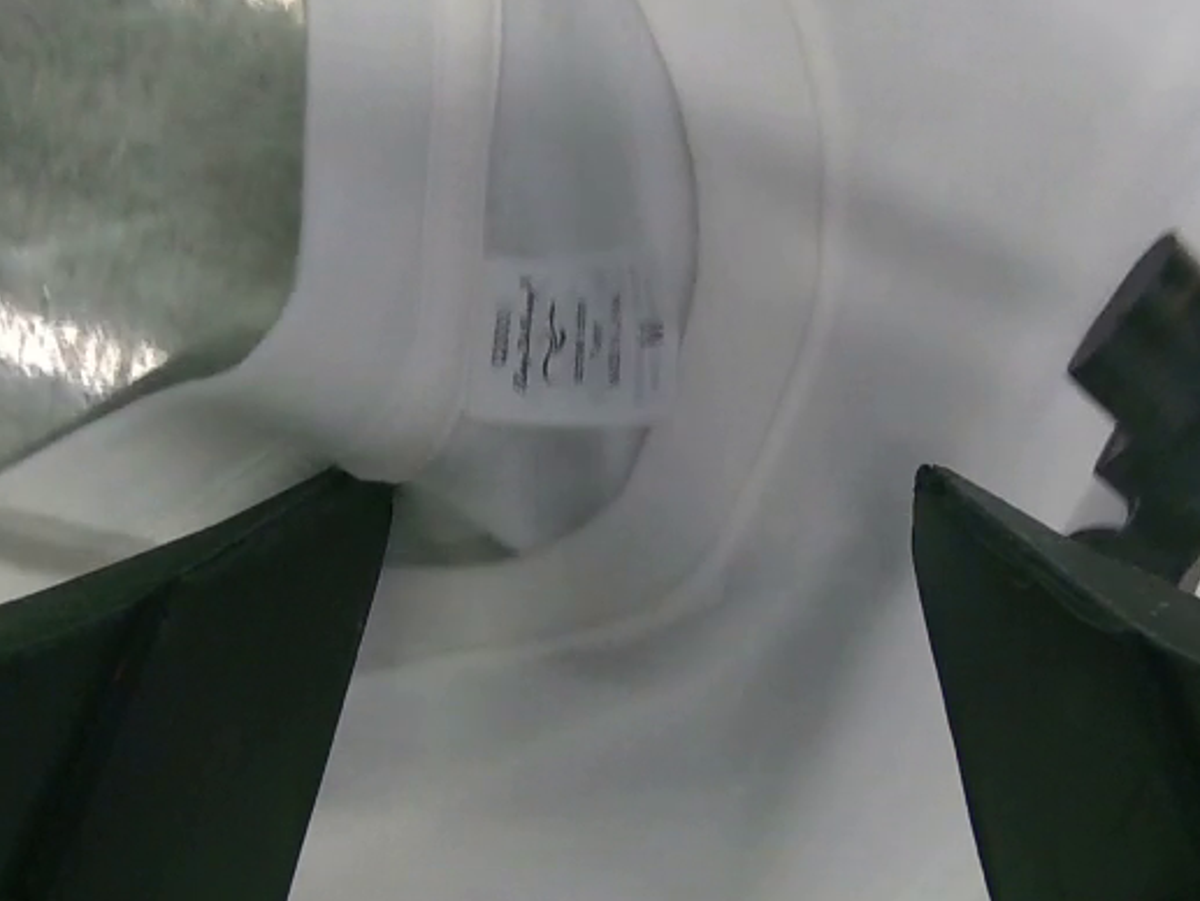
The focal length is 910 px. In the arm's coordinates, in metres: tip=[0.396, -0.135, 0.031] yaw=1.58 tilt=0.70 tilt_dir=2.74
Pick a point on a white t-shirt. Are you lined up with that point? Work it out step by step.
White t-shirt: pixel (978, 52)
Going straight down, the gripper lands at: (622, 449)
Gap right in the picture ≈ 0.067 m
Gap up in the picture ≈ 0.070 m
Picture right, in the arm's axes = (cos(yaw), sin(yaw)) = (cos(1.58), sin(1.58)) = (-0.009, 1.000)
Picture up, in the arm's axes = (-sin(yaw), cos(yaw)) = (-1.000, -0.009)
Move = gap right * picture right + gap up * picture up = 0.067 * (-0.009, 1.000) + 0.070 * (-1.000, -0.009) = (-0.071, 0.066) m
Goal = tip + move = (0.396, -0.135) + (-0.071, 0.066) = (0.325, -0.069) m
Distance to move = sqrt((-0.071)^2 + 0.066^2) = 0.097 m
Lined up (within 0.02 m)? 0.097 >= 0.02, so no
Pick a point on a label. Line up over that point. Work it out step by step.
Label: pixel (576, 344)
Going straight down, the gripper lands at: (622, 449)
Gap right in the picture ≈ -0.008 m
Gap up in the picture ≈ 0.020 m
Picture right, in the arm's axes = (cos(yaw), sin(yaw)) = (cos(1.58), sin(1.58)) = (-0.009, 1.000)
Picture up, in the arm's axes = (-sin(yaw), cos(yaw)) = (-1.000, -0.009)
Move = gap right * picture right + gap up * picture up = -0.008 * (-0.009, 1.000) + 0.020 * (-1.000, -0.009) = (-0.020, -0.008) m
Goal = tip + move = (0.396, -0.135) + (-0.020, -0.008) = (0.376, -0.143) m
Distance to move = sqrt((-0.020)^2 + (-0.008)^2) = 0.022 m
Lined up to begin with (within 0.02 m)? 0.022 >= 0.02, so no
